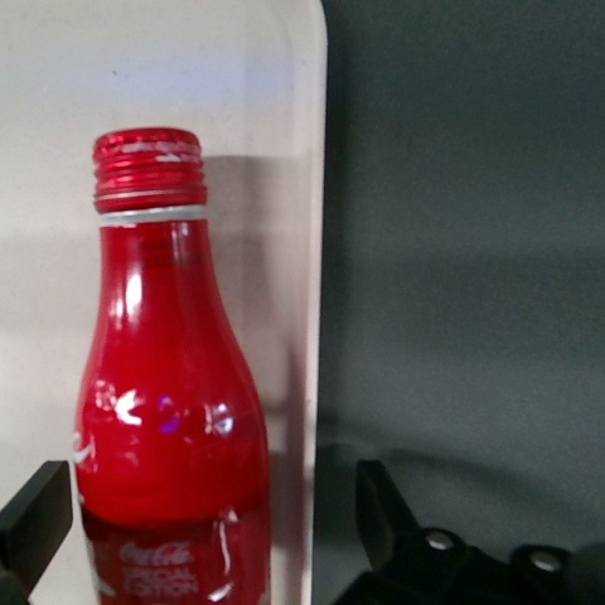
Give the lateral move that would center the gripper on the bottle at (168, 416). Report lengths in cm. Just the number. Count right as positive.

-0.7

